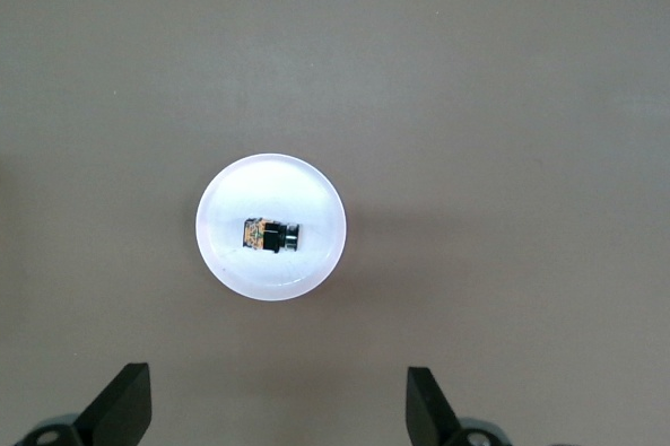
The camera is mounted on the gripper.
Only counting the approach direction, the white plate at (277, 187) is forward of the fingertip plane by 0.393 meters.
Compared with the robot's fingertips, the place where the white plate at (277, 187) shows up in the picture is higher.
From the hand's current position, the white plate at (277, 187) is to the left.
